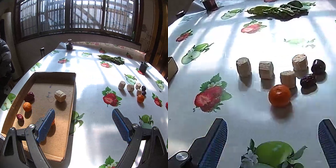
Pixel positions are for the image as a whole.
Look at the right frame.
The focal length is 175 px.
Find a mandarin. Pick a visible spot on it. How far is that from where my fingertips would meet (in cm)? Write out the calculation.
Where the fingertips would meet: pixel (273, 123), depth ≈ 12.9 cm
Mandarin: pixel (279, 95), depth ≈ 24.4 cm
Ahead = object depth − fingertip depth = 24.4 − 12.9 = 11.5 cm
Right of the fingertips ≈ 1.0 cm
Down from the fingertips ≈ -0.8 cm
Distance = √(ahead² + right² + down²) = √(11.5² + 1.0² + (-0.8)²) = 11.6 cm
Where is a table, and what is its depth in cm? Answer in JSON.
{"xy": [331, 38], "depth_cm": 37.1}
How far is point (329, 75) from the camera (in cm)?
28.7
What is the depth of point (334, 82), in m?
0.273
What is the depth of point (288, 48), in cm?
36.8
